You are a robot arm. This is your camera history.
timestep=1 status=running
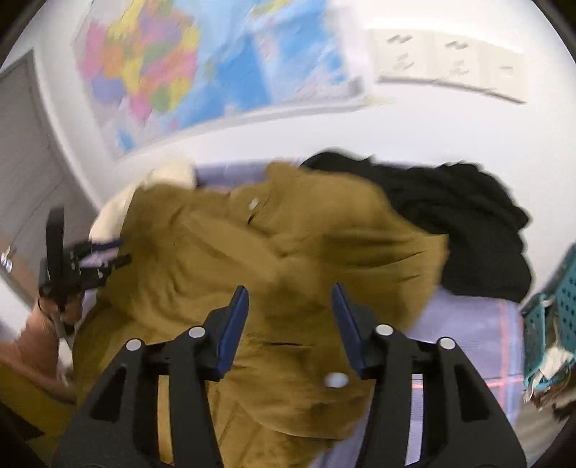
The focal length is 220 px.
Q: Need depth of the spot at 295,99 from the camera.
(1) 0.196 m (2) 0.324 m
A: 2
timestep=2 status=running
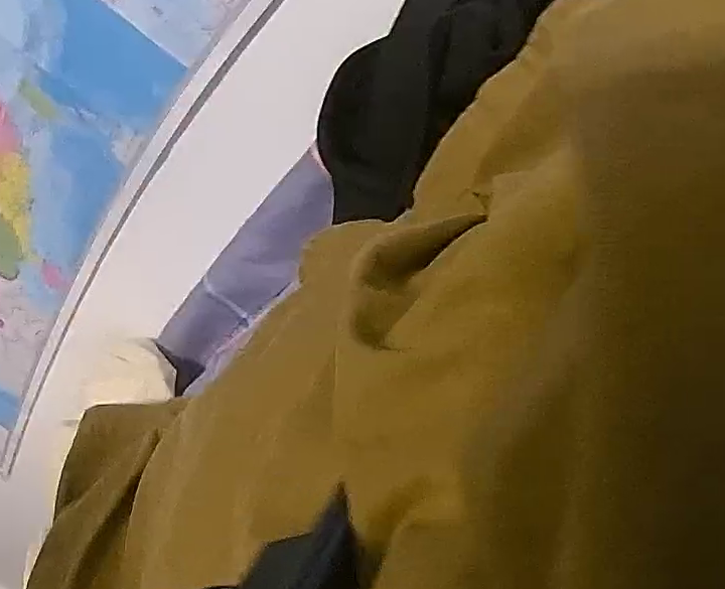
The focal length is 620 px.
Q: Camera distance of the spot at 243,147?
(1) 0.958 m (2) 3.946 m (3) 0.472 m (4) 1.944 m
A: 3
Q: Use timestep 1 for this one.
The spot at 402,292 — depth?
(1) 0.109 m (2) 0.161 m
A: 2
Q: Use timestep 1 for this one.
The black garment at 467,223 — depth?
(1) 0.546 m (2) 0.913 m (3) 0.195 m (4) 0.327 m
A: 3
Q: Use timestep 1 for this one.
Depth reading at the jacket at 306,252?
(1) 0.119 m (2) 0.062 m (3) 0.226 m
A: 3
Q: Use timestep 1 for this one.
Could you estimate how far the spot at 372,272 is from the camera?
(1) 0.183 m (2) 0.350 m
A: 1
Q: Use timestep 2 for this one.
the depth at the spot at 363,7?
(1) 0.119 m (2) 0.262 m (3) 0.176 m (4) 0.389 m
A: 4
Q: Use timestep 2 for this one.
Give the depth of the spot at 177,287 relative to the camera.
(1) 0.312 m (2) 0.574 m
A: 2
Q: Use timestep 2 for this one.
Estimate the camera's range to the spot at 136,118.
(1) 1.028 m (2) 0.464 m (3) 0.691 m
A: 2
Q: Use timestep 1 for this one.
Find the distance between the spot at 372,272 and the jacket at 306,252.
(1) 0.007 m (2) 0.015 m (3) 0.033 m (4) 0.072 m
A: 4
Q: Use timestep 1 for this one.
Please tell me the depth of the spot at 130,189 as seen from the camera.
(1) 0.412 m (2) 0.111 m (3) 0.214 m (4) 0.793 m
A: 1
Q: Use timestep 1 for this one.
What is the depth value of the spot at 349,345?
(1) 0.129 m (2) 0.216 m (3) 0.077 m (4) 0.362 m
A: 3
